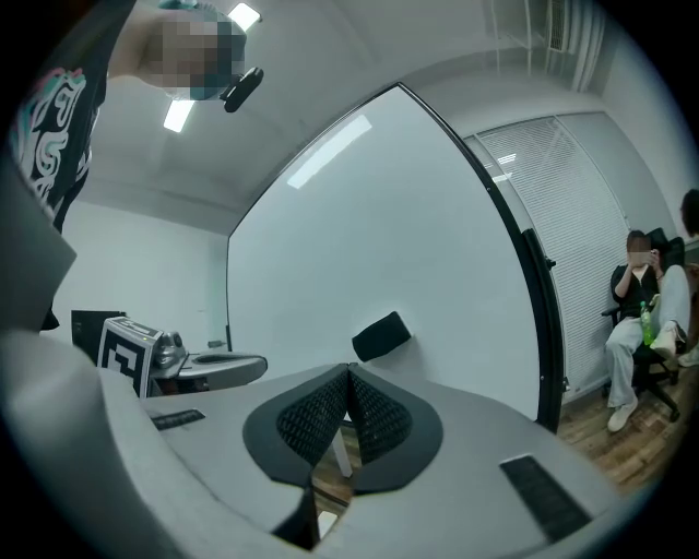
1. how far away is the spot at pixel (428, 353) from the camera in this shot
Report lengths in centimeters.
24.4
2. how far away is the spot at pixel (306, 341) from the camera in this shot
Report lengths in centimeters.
41.1
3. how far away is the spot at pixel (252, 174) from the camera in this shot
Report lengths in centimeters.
207.1
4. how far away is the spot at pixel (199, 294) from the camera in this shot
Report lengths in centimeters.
154.7
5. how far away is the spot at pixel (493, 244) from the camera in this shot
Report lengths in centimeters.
20.3
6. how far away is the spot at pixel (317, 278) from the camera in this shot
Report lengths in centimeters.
40.4
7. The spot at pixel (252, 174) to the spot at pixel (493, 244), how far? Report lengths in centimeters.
295.8
